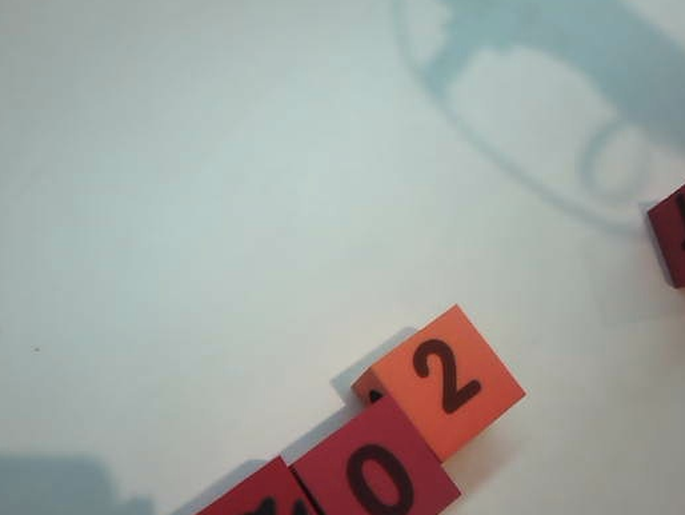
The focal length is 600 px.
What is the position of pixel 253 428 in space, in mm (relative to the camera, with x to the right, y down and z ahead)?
(-43, 83, 290)

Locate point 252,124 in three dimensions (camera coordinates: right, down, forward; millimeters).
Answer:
(-52, -76, 352)

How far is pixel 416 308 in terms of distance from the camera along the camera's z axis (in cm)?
32.4

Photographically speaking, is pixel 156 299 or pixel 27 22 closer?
pixel 156 299

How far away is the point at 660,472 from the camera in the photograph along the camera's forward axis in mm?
310

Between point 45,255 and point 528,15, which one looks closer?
point 45,255

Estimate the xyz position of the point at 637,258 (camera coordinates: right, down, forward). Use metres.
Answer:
(0.172, 0.001, 0.356)

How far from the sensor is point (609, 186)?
1.222 ft

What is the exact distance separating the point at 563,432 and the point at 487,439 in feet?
0.136

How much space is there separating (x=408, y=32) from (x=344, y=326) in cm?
20.0

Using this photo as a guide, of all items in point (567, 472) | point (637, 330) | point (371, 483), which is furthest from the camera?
point (637, 330)

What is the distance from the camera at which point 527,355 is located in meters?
0.323

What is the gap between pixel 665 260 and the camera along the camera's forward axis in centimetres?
35.7

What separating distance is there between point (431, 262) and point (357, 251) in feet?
0.136

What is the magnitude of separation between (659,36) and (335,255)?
0.284 meters

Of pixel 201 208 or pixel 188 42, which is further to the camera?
pixel 188 42

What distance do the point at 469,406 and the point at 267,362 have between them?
0.103m

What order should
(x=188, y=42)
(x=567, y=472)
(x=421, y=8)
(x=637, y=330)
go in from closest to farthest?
(x=567, y=472), (x=637, y=330), (x=188, y=42), (x=421, y=8)

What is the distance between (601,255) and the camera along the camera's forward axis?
353 millimetres

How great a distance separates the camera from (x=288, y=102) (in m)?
0.362

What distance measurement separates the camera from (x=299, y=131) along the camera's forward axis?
35.5cm

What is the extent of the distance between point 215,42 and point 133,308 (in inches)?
6.72

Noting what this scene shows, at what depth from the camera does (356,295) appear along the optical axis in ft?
1.058
